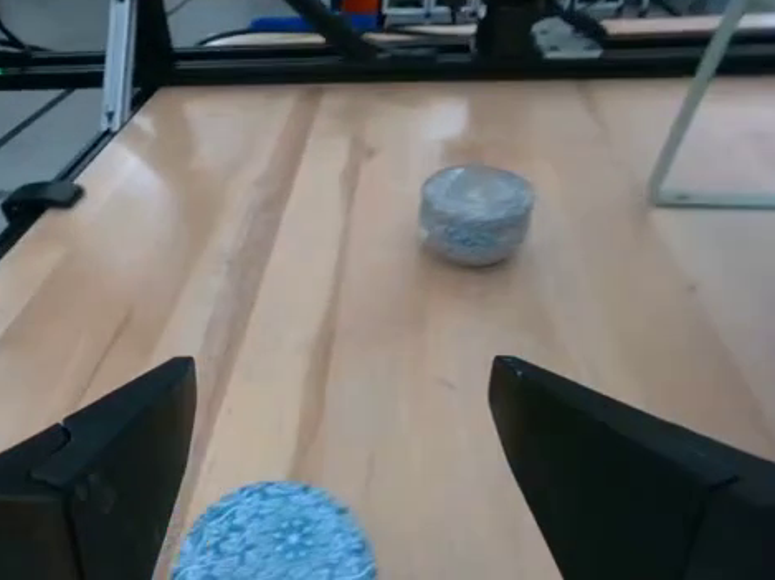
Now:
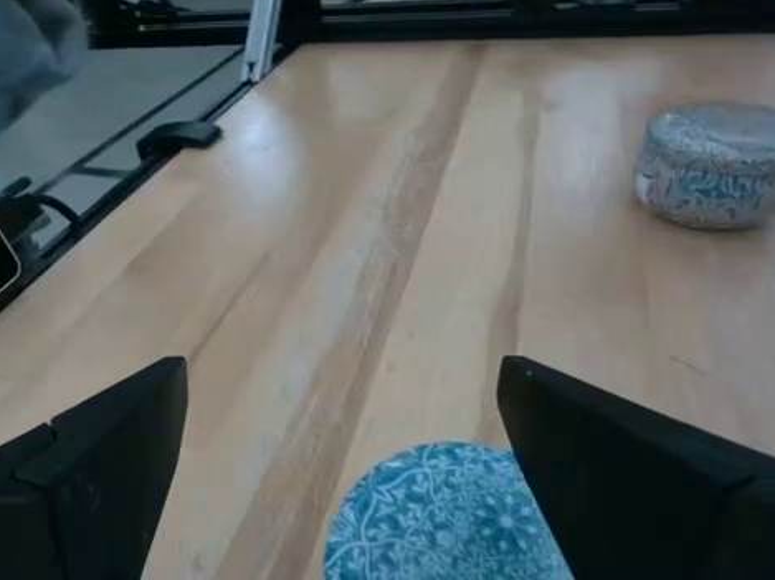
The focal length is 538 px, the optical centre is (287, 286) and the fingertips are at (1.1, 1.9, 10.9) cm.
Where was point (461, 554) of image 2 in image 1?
[261, 566]
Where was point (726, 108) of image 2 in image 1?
[476, 172]
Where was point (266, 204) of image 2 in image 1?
[128, 262]
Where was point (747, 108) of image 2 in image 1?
[490, 172]
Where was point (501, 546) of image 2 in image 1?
[288, 557]
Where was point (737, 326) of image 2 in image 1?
[484, 349]
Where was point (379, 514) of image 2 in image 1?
[207, 544]
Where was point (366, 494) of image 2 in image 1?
[200, 529]
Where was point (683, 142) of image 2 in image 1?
[444, 203]
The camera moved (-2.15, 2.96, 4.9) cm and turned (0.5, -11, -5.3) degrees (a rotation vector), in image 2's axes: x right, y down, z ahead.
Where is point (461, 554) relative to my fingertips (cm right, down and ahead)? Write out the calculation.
In image 1: (261, 566)
Lens distortion: small
With the camera's turn undone = (261, 566) rotated by (-0.5, 11, 5.3) degrees = (338, 574)
Shift in x = 338 - 461 = -123 px
Pixels from centre = 338 - 287 = 51 px
Depth = (focal length * move right - pixels from centre * move ahead) / shift = (538 * (-2.15) - 51 * 4.9) / (-123) = (-1156.7 - 249.9) / (-123) = -1406.6 / (-123) = 11.4 cm
Right of the camera = (x - centre x) * depth / focal length = (461 - 287) * 11.4 / 538 = 3.7 cm
Down from the camera = (y - centre y) * depth / focal length = (554 - 286) * 11.4 / 538 = 5.7 cm
From the fingertips = (right, down, depth) - fingertips = (3.7, 5.7, 11.4) - (1.1, 1.9, 10.9) = (2.6, 3.8, 0.5) cm
Between the fingers? no
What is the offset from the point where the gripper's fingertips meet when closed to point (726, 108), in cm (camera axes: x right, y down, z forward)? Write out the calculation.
In image 1: (476, 172)
Lens distortion: small
With the camera's turn undone = (476, 172) rotated by (-0.5, 11, 5.3) degrees = (612, 191)
Shift in x = 612 - 726 = -114 px
Pixels from centre = 612 - 287 = 325 px
Depth = (focal length * move right - pixels from centre * move ahead) / shift = (538 * (-2.15) - 325 * 4.9) / (-114) = (-1156.7 - 1592.5) / (-114) = -2749.2 / (-114) = 24.1 cm
Right of the camera: about 19.9 cm
Down from the camera: about -8.1 cm
From the fingertips = (right, down, depth) - fingertips = (19.9, -8.1, 24.1) - (1.1, 1.9, 10.9) = (18.8, -10.0, 13.2) cm
Between the fingers? no
